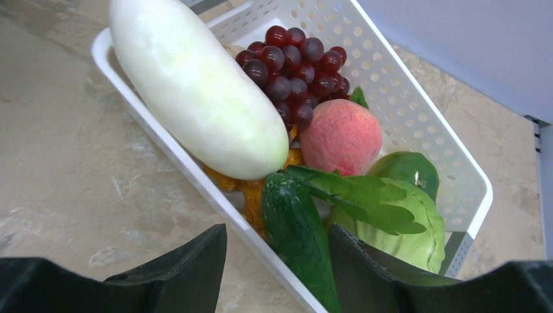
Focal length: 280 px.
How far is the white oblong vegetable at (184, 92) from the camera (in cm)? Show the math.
True size: about 5.5 cm
Edge pixels: (156, 117), (229, 55)
Size in the image = sqrt((229 - 156)^2 + (117 - 55)^2) = 96 px
Depth = focal length * true size / size in the image = 280 * 5.5 / 96 = 16.0 cm
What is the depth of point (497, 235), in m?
0.39
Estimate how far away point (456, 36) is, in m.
0.38
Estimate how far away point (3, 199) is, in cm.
19.3
